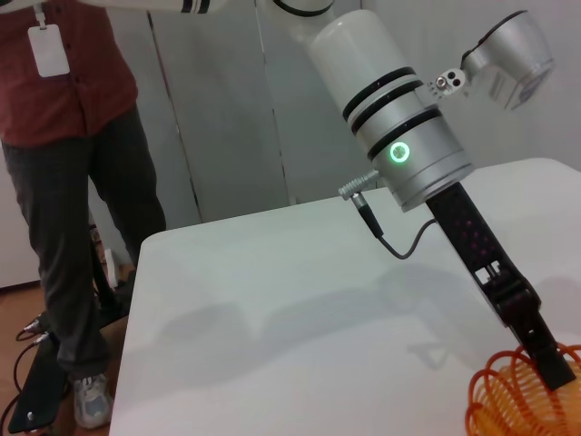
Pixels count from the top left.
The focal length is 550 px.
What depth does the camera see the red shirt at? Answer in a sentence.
From the viewpoint of this photo, the red shirt is 109 cm away.
